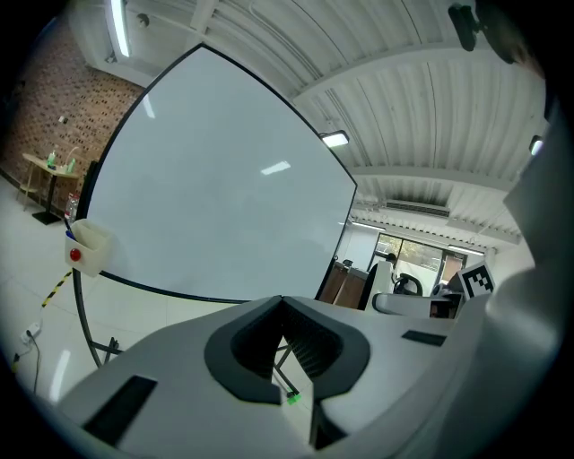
The segment joining the point at (x=363, y=202) and the board at (x=207, y=207) has a length of 4094 mm.
The board at (x=207, y=207) lies at roughly 428 mm from the camera.
A string stretched from the point at (x=184, y=265) to the point at (x=189, y=254) would measure 50 mm.
The distance between the lens and the point at (x=282, y=287) is 711 mm.
